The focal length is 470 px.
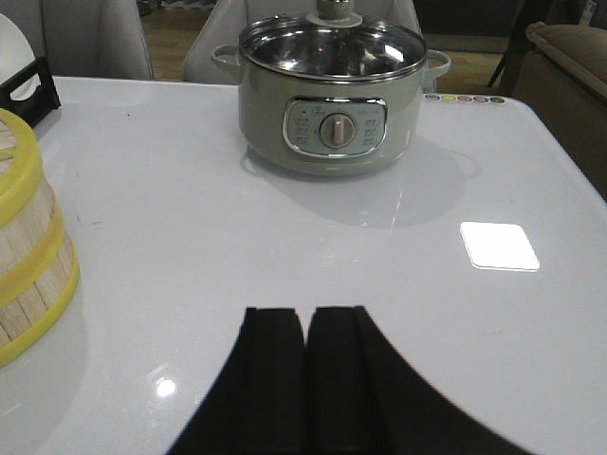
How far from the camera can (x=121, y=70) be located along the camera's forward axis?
862 mm

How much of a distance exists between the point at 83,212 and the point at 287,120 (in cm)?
25.7

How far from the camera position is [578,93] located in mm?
1293

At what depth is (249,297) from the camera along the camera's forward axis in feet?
1.462

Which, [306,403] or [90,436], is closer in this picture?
[306,403]

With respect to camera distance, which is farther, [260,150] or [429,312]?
[260,150]

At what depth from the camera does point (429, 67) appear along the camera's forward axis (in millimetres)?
599

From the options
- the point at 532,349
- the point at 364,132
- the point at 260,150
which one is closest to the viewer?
the point at 532,349

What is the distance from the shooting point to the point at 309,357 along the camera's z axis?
97 millimetres

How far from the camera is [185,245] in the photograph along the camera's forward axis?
19.76 inches

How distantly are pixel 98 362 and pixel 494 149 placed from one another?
0.588 meters

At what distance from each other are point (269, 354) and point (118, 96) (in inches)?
30.60

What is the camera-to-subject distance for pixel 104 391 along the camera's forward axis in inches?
14.45

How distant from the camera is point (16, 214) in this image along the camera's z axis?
0.348 meters

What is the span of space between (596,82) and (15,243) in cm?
135.8

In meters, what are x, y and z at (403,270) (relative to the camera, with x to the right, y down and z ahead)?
(0.106, 0.056, 0.480)

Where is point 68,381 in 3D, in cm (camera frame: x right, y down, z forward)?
(-18.3, 13.1, 37.2)

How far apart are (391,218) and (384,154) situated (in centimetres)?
8.5

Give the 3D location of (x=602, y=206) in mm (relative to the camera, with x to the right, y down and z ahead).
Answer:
(379, -13, 590)

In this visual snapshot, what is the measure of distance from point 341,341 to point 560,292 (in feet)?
1.471

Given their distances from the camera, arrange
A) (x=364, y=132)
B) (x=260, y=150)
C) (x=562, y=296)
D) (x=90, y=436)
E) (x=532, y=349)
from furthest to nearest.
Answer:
1. (x=260, y=150)
2. (x=364, y=132)
3. (x=562, y=296)
4. (x=532, y=349)
5. (x=90, y=436)

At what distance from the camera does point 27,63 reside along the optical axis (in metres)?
0.691

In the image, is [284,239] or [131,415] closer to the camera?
[131,415]
